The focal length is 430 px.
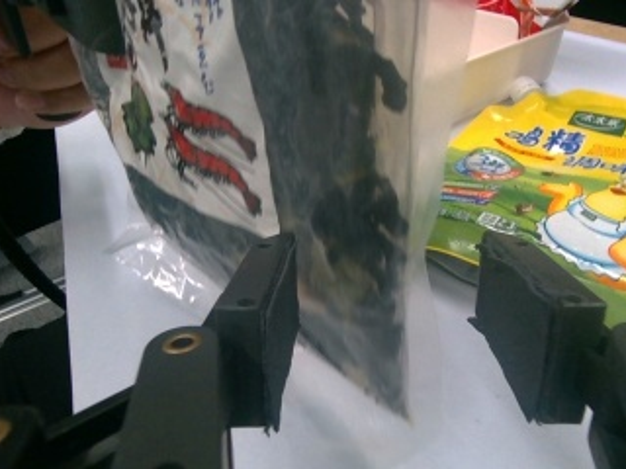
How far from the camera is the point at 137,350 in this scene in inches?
8.33

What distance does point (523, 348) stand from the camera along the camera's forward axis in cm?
7.7

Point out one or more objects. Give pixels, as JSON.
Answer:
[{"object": "bag", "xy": [329, 147]}]

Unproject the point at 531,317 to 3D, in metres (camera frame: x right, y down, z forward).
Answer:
(0.039, 0.015, 0.073)

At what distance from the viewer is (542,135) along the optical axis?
0.866 ft

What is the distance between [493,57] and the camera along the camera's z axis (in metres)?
0.284

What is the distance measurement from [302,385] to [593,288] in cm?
12.9

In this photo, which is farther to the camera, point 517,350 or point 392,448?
point 392,448

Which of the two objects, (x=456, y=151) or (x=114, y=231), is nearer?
(x=456, y=151)

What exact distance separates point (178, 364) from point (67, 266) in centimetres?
24.0

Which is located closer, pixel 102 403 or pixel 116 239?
pixel 102 403

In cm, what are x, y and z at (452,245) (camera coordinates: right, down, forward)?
(6.6, 0.5, 19.5)

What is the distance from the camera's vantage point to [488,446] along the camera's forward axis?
148 millimetres

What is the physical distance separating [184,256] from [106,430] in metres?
0.193

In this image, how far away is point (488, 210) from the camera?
0.205 m

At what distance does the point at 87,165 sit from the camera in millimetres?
358

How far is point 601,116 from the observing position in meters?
0.259

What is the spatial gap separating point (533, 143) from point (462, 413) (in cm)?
18.6
